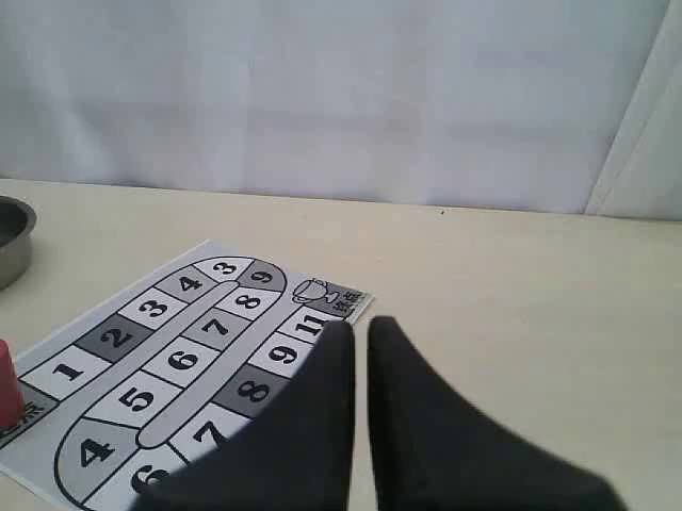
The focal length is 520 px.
Find how much deeper point (159, 237) is than point (216, 471) in this image. Reply in plain English. -> About 21.3 in.
